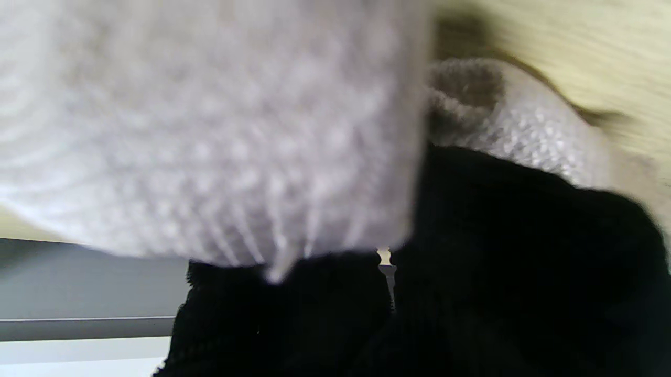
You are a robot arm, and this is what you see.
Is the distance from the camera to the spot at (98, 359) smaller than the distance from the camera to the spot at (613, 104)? No
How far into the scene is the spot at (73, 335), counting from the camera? Approx. 16 inches
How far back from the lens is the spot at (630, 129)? Approx. 4 inches
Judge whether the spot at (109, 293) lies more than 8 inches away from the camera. Yes
